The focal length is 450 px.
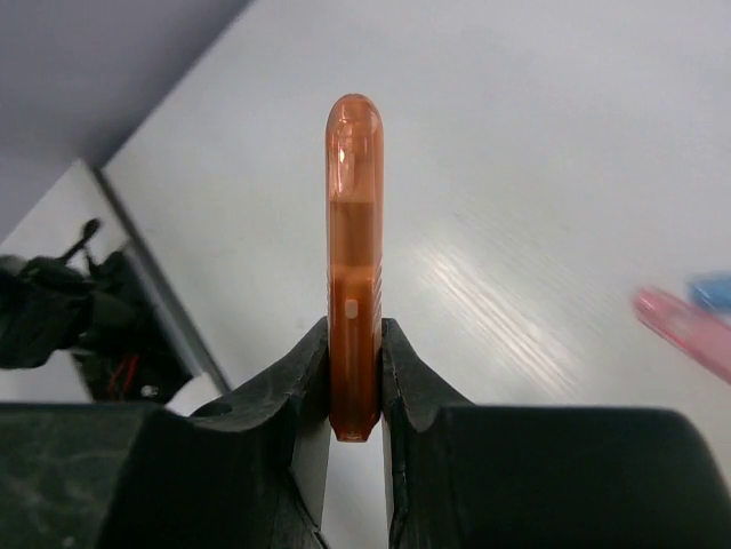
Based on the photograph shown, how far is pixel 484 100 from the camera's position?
1.256 ft

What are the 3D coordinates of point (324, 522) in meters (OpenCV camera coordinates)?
(-0.008, 0.040, 0.071)

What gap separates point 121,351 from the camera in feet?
1.429

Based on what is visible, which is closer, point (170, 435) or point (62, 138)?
point (170, 435)

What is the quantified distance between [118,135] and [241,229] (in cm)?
31.5

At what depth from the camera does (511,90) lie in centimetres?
37.5

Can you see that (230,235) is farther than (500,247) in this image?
Yes

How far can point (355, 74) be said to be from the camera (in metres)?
0.454

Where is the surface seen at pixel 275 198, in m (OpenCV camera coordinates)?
(-0.099, -0.072, 0.443)

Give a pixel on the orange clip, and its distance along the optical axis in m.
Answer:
(354,229), 0.102 m

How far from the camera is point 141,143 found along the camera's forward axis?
0.570 meters

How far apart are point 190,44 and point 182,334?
16.14 inches

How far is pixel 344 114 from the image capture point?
9.9 centimetres

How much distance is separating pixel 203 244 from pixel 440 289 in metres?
0.261

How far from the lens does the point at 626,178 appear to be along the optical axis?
31.5 centimetres

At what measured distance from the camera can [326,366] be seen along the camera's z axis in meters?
0.100

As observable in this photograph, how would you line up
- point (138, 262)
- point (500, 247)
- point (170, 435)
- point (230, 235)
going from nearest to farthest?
1. point (170, 435)
2. point (500, 247)
3. point (230, 235)
4. point (138, 262)

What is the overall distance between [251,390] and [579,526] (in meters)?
0.066
